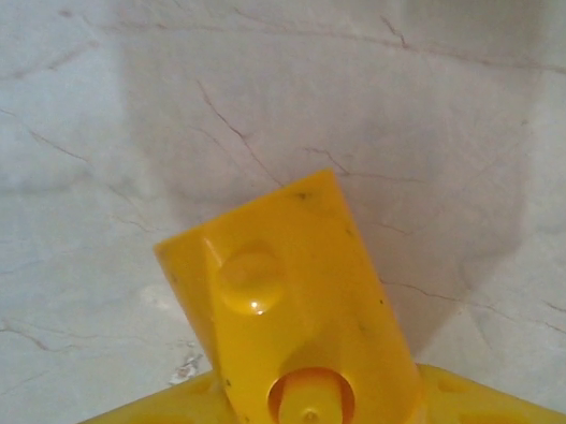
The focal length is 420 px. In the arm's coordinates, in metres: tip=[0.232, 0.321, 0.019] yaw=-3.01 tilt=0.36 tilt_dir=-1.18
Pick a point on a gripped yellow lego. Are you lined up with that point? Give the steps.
Gripped yellow lego: pixel (292, 326)
Going straight down, the gripper lands at: (326, 390)
Error right in the image ≈ -0.003 m
Error up in the image ≈ 0.022 m
Image right, in the arm's axes = (cos(yaw), sin(yaw)) = (cos(-3.01), sin(-3.01)) = (-0.991, -0.131)
Image up, in the arm's axes = (-sin(yaw), cos(yaw)) = (0.131, -0.991)
Move = error right * image right + error up * image up = -0.003 * (-0.991, -0.131) + 0.022 * (0.131, -0.991) = (0.006, -0.021) m
Target = tip + move = (0.232, 0.321) + (0.006, -0.021) = (0.238, 0.300) m
Length of the move = sqrt(0.006^2 + (-0.021)^2) = 0.022 m
Lined up (within 0.02 m)? 0.022 >= 0.02, so no
